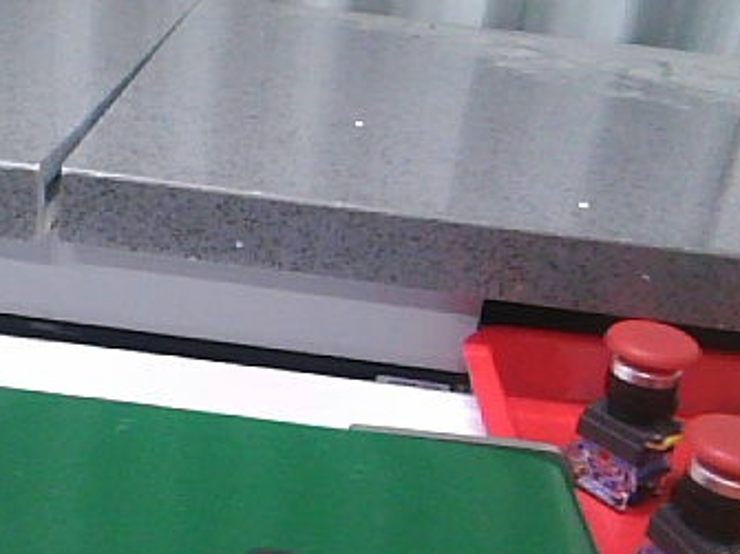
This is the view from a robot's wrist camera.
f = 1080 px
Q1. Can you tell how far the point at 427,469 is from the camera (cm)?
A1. 36 cm

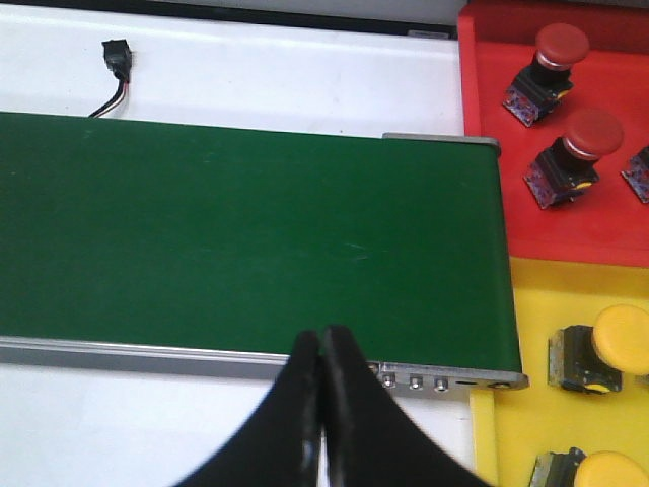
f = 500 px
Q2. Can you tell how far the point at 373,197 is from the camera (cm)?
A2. 31 cm

